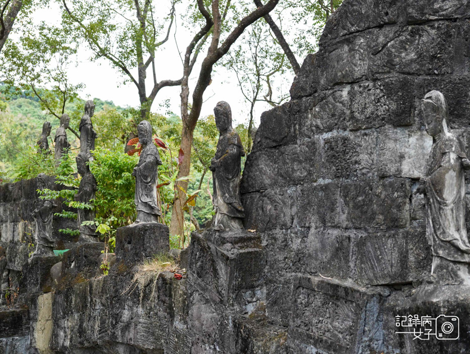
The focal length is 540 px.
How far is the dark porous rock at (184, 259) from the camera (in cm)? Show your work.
Edges: (188, 246), (185, 268)
Actual span: about 29.8 cm
Span in pixels = sqrt((188 - 185)^2 + (268 - 246)^2) = 22 px
Depth = focal length * actual span / span in pixels = 540 * 29.8 / 22 = 731.5 cm
